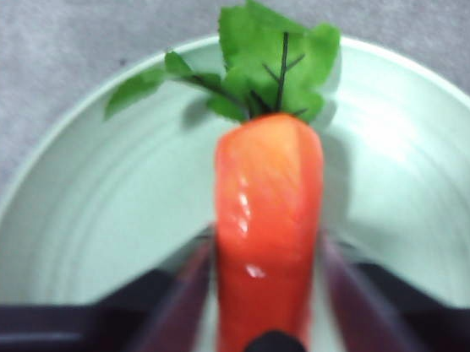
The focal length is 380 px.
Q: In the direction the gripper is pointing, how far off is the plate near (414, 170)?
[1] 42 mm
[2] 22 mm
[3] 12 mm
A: 2
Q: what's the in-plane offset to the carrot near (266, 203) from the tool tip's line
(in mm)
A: 1 mm left / 18 mm up
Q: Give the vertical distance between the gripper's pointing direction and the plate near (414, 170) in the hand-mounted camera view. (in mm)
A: 14 mm up
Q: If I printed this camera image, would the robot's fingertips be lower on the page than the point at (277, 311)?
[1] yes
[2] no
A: 2
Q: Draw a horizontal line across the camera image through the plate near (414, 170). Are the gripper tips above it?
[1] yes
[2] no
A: 2
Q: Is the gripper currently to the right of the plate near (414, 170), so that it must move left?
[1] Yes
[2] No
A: 2
